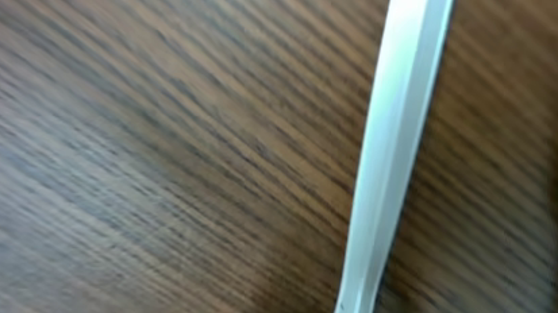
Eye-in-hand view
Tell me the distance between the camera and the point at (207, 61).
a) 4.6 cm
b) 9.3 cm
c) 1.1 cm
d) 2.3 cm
b

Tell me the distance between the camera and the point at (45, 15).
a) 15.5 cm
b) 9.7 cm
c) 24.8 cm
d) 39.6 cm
b

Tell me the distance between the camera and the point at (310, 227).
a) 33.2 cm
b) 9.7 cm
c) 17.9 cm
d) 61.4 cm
b

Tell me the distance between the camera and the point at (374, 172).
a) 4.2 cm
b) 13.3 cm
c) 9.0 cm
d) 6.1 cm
c

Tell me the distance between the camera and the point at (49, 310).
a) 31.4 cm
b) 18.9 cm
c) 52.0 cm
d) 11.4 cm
d

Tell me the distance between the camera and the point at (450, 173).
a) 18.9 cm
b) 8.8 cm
b

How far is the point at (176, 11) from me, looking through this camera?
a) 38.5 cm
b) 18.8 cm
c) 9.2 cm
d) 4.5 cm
c

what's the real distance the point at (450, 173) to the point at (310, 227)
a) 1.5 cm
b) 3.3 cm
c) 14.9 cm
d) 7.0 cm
b

